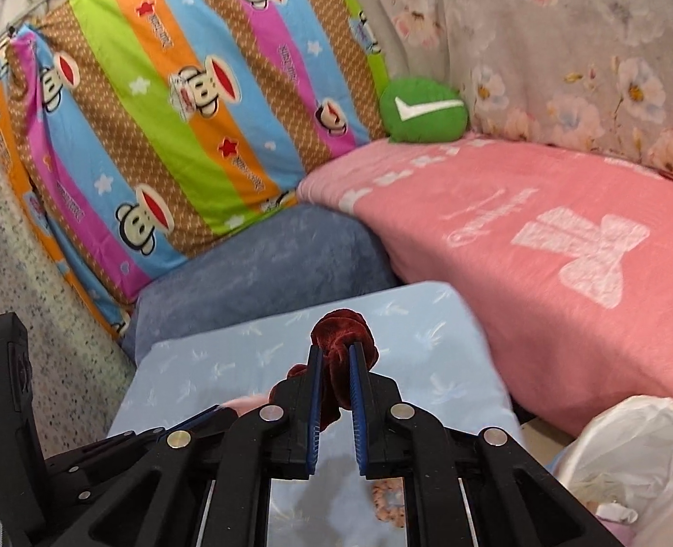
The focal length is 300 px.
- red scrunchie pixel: [342, 326]
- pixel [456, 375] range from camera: 33.3 cm
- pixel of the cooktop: not found
